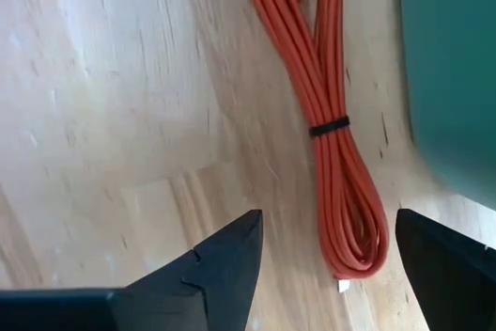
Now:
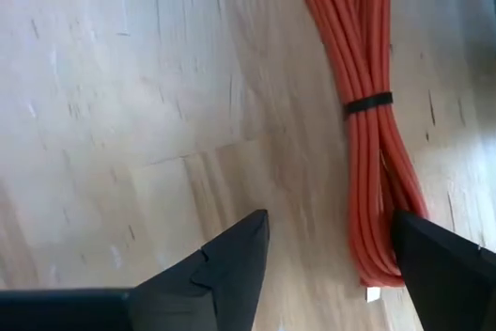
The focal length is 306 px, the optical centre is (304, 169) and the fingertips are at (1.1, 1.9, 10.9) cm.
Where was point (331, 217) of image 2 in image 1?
[298, 223]
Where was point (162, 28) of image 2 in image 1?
[147, 66]
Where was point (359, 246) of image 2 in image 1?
[328, 246]
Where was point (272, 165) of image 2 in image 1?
[246, 183]
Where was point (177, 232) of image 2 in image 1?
[164, 241]
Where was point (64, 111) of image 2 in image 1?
[63, 140]
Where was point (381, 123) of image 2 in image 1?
[341, 144]
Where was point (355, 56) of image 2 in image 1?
[316, 88]
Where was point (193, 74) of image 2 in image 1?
[175, 105]
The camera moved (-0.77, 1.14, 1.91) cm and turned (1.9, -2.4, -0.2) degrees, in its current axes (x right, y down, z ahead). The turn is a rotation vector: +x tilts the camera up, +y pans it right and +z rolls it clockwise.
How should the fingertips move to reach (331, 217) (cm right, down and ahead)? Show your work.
Match in image 1: (298, 223)
Lens distortion: small
Corrected for the turn = (298, 223) rotated by (-1.9, 2.4, 0.2) degrees = (311, 234)
Shift in x = 311 - 331 = -20 px
Pixels from centre = 311 - 304 = 7 px
Depth = (focal length * move right - pixels from centre * move ahead) / shift = (306 * (-0.77) - 7 * 1.91) / (-20) = (-235.62 - 13.37) / (-20) = -248.99 / (-20) = 12.4 cm
Right of the camera = (x - centre x) * depth / focal length = (331 - 304) * 12.4 / 306 = 1.1 cm
Down from the camera = (y - centre y) * depth / focal length = (217 - 169) * 12.4 / 306 = 1.9 cm
From the fingertips = (right, down, depth) - fingertips = (1.1, 1.9, 12.4) - (1.1, 1.9, 10.9) = (0.0, 0.0, 1.5) cm
If I closed now, would that point be between the fingertips? maybe
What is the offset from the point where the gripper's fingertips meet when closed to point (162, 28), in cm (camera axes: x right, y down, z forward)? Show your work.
Match in image 1: (147, 66)
Lens distortion: small
Corrected for the turn = (147, 66) rotated by (-1.9, 2.4, 0.2) degrees = (165, 79)
Shift in y = 79 - 28 = 51 px
Pixels from centre = 79 - 169 = -90 px
Depth = (focal length * move down - pixels from centre * move ahead) / shift = (306 * 1.14 - (-90) * 1.91) / 51 = (348.84 - (-171.9)) / 51 = 520.74 / 51 = 10.2 cm
Right of the camera = (x - centre x) * depth / focal length = (162 - 304) * 10.2 / 306 = -4.7 cm
Down from the camera = (y - centre y) * depth / focal length = (28 - 169) * 10.2 / 306 = -4.7 cm
From the fingertips = (right, down, depth) - fingertips = (-4.7, -4.7, 10.2) - (1.1, 1.9, 10.9) = (-5.8, -6.6, -0.7) cm
If I closed now, would that point be between the fingertips? no
